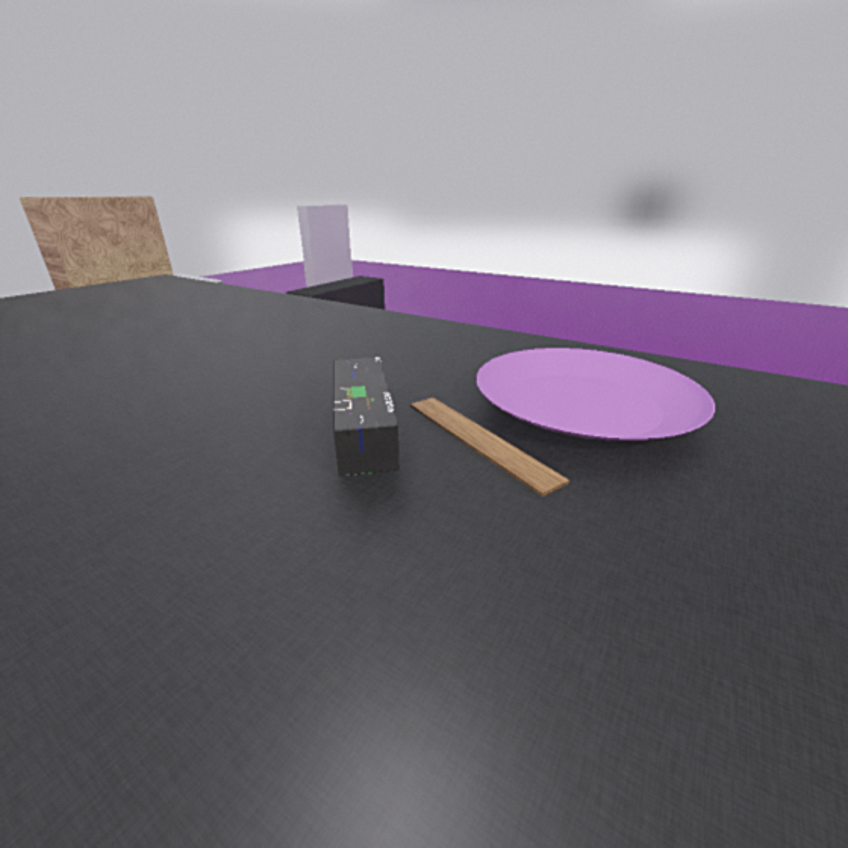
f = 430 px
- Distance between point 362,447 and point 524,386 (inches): 9.1
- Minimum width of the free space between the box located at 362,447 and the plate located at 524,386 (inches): 3.6
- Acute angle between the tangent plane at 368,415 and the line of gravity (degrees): 90
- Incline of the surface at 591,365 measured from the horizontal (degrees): 27
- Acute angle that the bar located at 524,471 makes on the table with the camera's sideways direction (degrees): 56
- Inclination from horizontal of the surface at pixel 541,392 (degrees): 0
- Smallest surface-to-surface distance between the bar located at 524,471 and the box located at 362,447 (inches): 1.0
